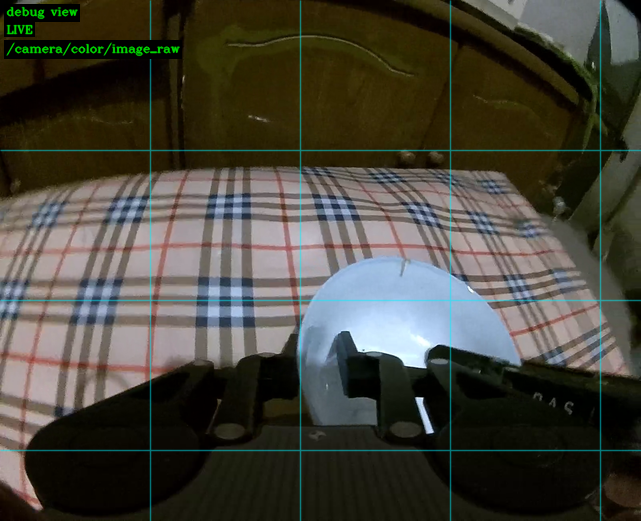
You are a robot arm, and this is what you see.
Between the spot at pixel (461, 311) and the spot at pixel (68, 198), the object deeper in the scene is the spot at pixel (68, 198).
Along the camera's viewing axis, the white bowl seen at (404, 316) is 7.6 inches out.
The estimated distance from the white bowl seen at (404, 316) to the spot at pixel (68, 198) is 13.9 inches.
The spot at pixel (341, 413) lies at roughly 5.9 inches from the camera.
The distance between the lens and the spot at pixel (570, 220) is 62.1 inches.
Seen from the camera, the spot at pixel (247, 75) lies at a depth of 13.1 inches.
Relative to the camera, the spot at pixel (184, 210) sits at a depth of 9.9 inches.
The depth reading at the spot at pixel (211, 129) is 15.1 inches.
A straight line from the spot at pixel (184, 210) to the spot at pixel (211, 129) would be 8.0 inches long.
